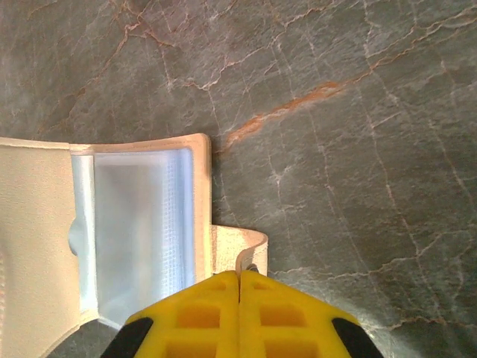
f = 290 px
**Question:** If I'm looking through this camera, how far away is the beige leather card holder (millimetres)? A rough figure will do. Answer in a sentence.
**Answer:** I'd say 162 millimeters.

